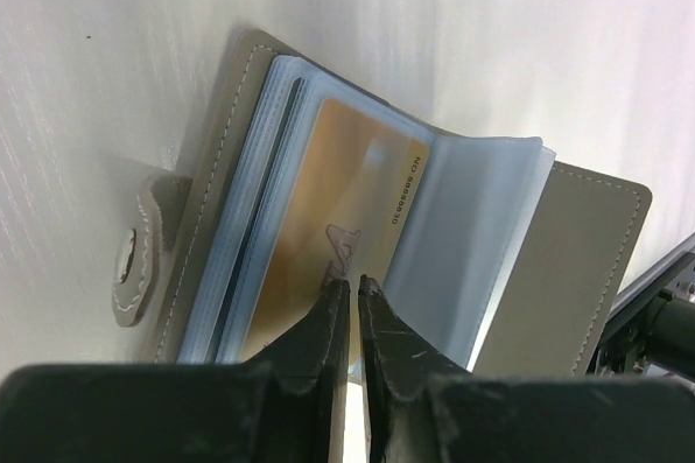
Q1. State whether the whole card holder at (176, 275) appears to the right or left of the fingertips in the image.
A1. left

Q2. To be placed on the gold VIP card, does the whole card holder at (176, 275) have to go down or up in the frame?
A2. up

Q3. For the gold VIP card, the stationary target, which direction must the whole card holder at (176, 275) be moved horizontally in the image?
A3. right

